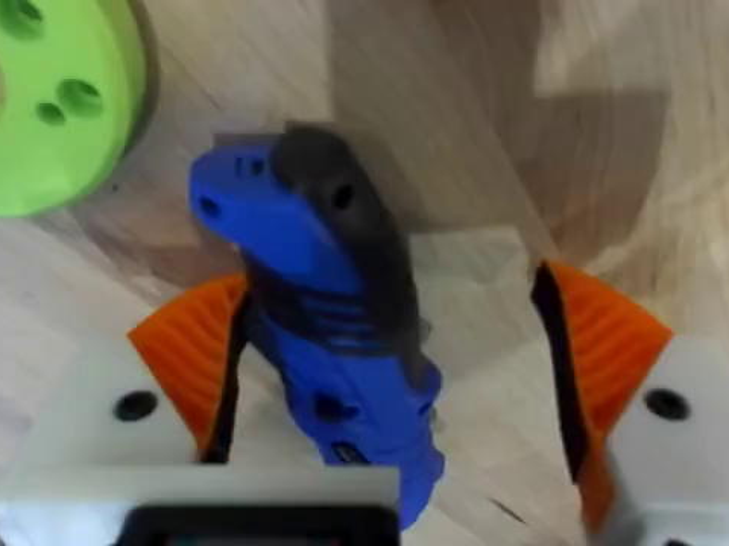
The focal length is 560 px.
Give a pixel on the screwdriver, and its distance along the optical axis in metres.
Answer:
[312,273], 0.173 metres

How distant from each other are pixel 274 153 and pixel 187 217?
3.7 centimetres

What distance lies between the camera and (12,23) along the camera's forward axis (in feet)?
0.395

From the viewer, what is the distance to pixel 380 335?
0.184 m

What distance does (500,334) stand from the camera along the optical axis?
0.744ft

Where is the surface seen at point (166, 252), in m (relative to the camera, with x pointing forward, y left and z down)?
(0.190, 0.067, -0.007)

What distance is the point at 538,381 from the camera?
251mm

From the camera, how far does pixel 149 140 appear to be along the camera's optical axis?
161 mm

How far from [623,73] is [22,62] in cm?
14.9

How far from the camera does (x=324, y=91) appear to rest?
0.152 m

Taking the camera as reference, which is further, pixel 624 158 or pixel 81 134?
pixel 624 158

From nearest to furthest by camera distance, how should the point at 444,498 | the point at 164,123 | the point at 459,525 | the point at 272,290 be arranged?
the point at 164,123
the point at 272,290
the point at 444,498
the point at 459,525

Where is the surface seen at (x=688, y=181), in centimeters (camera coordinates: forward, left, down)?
(17.6, -10.6, -3.0)

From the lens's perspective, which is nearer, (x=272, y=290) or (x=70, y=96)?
(x=70, y=96)

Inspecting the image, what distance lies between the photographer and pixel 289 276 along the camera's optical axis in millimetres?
175

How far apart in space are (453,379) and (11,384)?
0.187 m

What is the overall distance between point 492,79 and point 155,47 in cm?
8.9

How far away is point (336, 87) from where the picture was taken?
0.151 m
